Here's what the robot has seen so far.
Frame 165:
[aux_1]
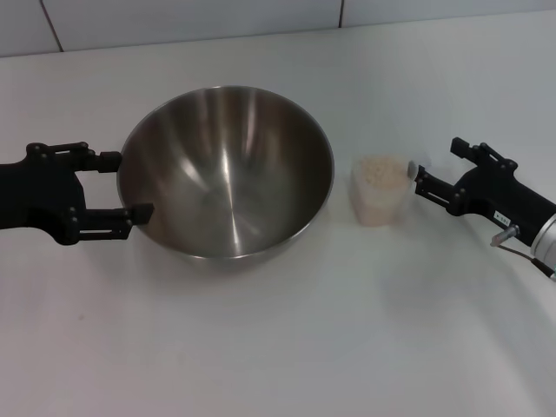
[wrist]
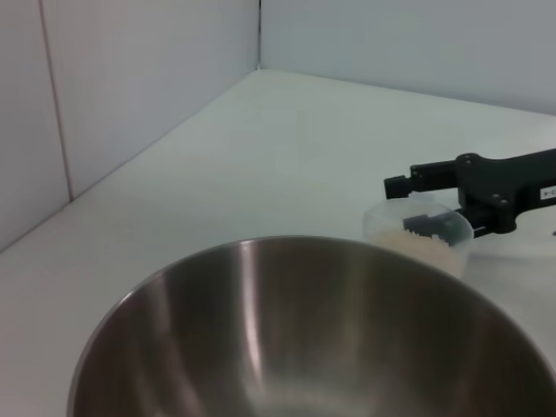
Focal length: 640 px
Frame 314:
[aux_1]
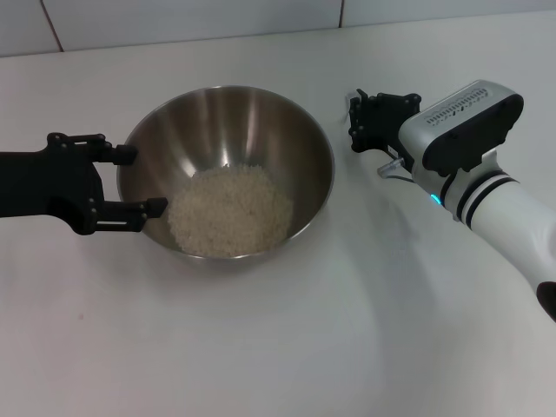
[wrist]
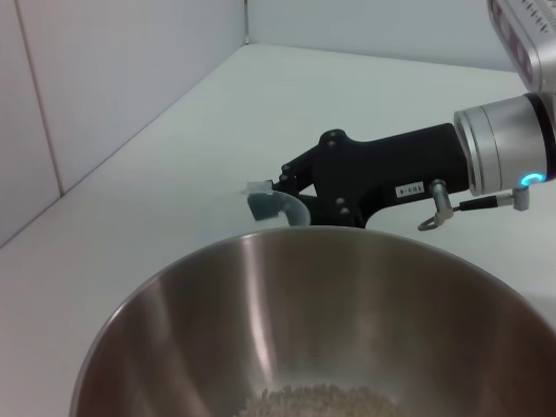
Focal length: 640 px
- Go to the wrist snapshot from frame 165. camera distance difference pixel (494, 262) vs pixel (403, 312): 14.5 cm.
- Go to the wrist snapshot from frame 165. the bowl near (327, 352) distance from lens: 39.9 cm.
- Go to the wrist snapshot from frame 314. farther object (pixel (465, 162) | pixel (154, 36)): Pixel (154, 36).
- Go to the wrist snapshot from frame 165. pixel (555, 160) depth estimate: 46.8 cm.
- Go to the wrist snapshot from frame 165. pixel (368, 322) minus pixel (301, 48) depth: -45.5 cm.
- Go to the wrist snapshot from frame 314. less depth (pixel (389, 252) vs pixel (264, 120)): Pixel (389, 252).
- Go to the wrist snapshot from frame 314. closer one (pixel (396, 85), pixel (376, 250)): Pixel (376, 250).
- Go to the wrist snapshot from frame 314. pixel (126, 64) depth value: 60.3 cm.
